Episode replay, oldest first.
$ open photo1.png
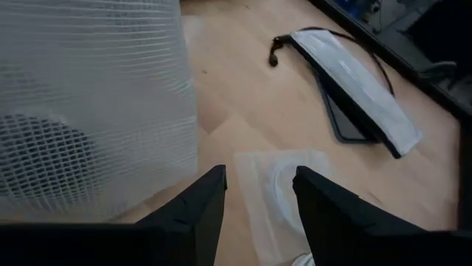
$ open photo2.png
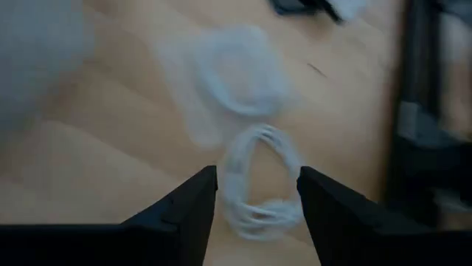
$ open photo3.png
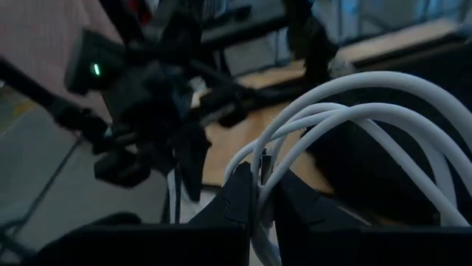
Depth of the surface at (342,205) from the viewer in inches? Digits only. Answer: 14.3
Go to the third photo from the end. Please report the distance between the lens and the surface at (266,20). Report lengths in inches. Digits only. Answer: 15.2
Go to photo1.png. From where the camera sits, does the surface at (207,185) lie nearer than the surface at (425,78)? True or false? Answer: true
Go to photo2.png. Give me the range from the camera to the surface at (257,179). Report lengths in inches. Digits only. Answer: 8.0
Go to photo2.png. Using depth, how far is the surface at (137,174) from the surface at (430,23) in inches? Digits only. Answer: 17.9
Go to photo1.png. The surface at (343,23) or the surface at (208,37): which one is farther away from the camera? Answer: surface at (343,23)
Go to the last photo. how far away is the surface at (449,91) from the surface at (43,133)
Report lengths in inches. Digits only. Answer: 131.7
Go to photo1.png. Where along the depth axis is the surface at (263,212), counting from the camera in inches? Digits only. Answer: 8.7
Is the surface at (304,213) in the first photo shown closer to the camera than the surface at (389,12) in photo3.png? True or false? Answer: true
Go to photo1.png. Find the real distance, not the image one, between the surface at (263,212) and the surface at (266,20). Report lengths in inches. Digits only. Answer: 11.9
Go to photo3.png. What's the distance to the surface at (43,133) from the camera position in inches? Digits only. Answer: 102.9
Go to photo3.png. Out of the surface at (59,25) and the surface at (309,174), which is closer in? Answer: surface at (309,174)
